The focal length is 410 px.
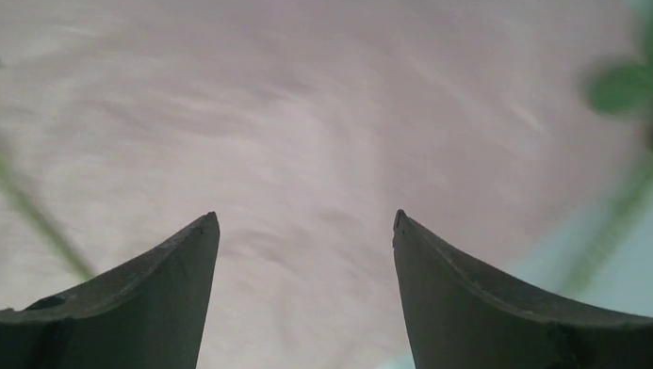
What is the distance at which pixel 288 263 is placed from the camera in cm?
26.0

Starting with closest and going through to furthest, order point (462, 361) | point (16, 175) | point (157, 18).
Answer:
point (462, 361)
point (157, 18)
point (16, 175)

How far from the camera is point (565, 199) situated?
0.832 feet

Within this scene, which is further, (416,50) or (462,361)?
(416,50)

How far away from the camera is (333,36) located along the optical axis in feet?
0.655

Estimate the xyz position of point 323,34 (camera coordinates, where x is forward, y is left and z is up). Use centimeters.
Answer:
(19.9, 0.2, 7.4)

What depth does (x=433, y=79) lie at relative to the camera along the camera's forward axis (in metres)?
0.213

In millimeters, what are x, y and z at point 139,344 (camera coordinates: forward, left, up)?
(78, 36, -31)

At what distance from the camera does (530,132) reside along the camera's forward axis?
231 millimetres

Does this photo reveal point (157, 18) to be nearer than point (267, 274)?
Yes

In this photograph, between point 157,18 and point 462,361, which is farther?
point 157,18

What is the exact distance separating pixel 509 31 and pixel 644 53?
75mm

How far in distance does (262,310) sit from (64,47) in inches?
7.66

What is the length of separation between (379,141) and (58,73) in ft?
0.559

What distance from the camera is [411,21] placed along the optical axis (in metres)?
0.199

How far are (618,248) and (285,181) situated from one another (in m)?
0.225

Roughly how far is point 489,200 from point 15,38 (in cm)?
27.0

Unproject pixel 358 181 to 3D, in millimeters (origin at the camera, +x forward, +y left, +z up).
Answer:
(237, -18, 2)

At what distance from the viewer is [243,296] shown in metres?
0.270

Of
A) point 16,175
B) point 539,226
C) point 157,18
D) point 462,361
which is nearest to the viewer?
point 462,361

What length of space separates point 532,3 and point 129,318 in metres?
0.219

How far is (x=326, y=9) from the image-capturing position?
0.635ft

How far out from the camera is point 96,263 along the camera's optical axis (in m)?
0.250
